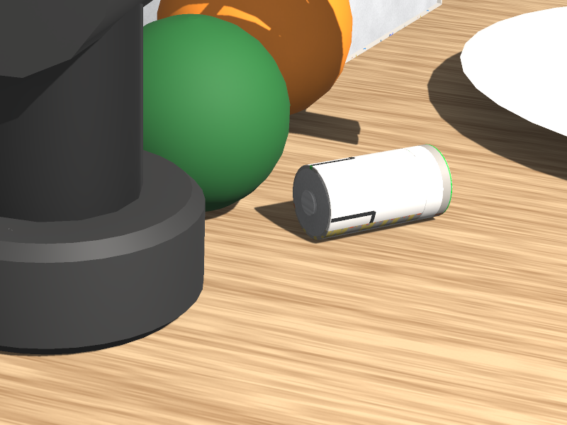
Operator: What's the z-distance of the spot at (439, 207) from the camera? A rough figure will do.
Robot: 52 cm.
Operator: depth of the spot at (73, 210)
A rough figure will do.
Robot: 43 cm.
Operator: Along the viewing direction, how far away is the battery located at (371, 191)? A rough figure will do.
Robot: 50 cm.
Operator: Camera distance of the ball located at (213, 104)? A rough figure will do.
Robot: 49 cm.
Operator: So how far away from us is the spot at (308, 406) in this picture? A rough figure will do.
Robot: 41 cm.
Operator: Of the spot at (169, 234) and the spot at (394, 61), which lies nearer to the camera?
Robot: The spot at (169, 234).
